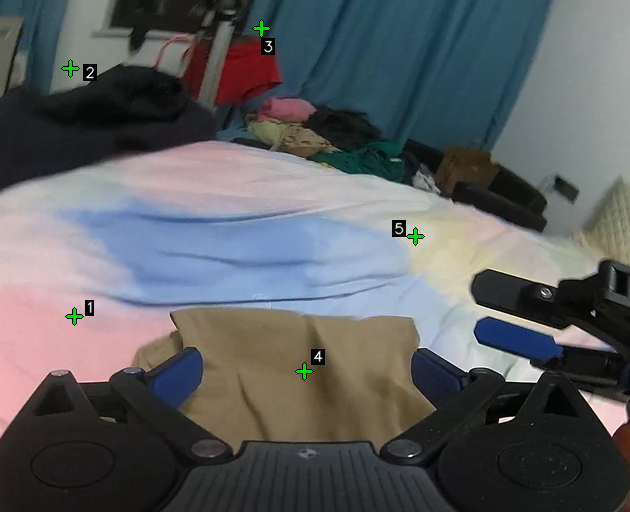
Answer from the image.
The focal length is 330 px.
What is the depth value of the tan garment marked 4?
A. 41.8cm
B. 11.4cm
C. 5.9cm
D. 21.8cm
D. 21.8cm
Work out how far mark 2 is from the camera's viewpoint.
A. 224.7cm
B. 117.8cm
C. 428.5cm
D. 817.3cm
B. 117.8cm
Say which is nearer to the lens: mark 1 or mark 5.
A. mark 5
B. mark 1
B. mark 1
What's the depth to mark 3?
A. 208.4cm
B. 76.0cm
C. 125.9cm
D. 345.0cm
C. 125.9cm
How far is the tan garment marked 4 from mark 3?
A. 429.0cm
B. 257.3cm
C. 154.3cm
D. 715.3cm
C. 154.3cm
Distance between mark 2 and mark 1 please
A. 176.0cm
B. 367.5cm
A. 176.0cm
